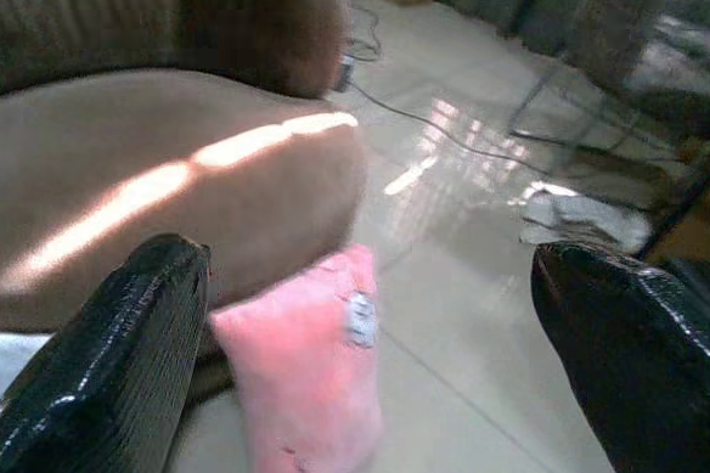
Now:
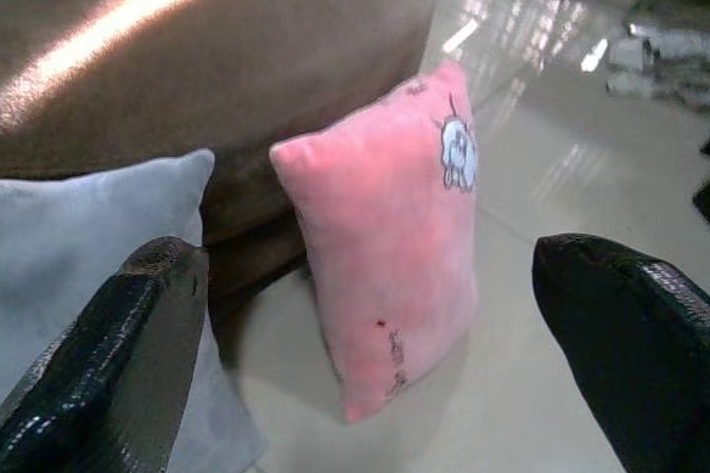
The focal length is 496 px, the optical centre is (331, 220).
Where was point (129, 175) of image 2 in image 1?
hidden
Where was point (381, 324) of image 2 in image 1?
[289, 451]
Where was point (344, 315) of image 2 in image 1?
[260, 441]
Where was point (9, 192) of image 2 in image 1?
[14, 347]
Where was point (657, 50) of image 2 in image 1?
[562, 212]
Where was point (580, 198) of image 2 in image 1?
[484, 339]
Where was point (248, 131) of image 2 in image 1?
hidden
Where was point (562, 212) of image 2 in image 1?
[467, 351]
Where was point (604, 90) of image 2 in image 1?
[517, 241]
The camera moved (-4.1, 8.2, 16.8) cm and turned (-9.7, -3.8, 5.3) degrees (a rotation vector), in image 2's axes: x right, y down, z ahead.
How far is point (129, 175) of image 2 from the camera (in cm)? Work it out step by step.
Match in image 1: hidden, so can't triangulate
Estimated depth ≈ 36.2 cm
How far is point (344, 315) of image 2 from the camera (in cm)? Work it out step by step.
Match in image 1: (260, 441)
Lens distortion: small
With the camera's turn undone = (260, 441) rotated by (9.7, 3.8, -5.3) degrees = (312, 349)
Parallax in y = 349 − 315 = 34 px
Pixels from centre = 349 − 220 = 129 px
Depth = (focal length × move down − pixels from centre × move ahead) / parallax = (496 × 8.2 − 129 × 16.8) / 34 = (4067.2 − 2167.2) / 34 = 1900 / 34 = 55.9 cm
